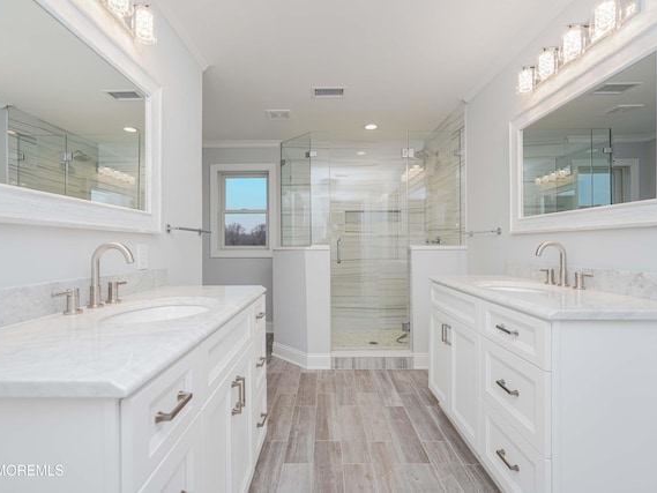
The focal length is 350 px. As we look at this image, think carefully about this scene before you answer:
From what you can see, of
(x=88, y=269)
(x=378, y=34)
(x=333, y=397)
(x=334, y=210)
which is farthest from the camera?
(x=334, y=210)

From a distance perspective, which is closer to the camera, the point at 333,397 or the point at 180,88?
the point at 180,88

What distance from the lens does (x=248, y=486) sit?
1469 mm

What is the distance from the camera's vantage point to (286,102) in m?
3.08

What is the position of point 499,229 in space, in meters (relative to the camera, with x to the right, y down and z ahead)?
(1.25, -0.13, 2.58)

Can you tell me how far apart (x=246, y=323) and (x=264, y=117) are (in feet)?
8.49

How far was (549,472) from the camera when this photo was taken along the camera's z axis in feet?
3.81

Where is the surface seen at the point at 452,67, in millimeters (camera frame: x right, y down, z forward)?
(895, -1303, 2557)

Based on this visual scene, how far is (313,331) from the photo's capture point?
3.20 metres

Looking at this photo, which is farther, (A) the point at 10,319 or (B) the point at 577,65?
(B) the point at 577,65

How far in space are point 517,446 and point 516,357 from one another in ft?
1.10

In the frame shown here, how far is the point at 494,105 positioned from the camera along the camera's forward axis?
2.65 m

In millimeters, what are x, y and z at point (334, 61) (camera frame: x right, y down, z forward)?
(36, -1292, 2428)

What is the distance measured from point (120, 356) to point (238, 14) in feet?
6.44

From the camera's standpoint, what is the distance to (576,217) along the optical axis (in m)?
1.79

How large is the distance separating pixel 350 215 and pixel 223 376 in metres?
3.05

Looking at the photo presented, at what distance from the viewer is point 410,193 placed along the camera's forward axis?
3.90m

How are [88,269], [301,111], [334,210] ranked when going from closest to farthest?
[88,269] < [301,111] < [334,210]

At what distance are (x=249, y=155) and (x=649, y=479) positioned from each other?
4.28 meters

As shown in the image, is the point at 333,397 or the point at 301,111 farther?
the point at 301,111

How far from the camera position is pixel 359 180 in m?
4.03

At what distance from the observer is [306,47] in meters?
2.25

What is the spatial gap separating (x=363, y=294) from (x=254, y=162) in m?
2.15
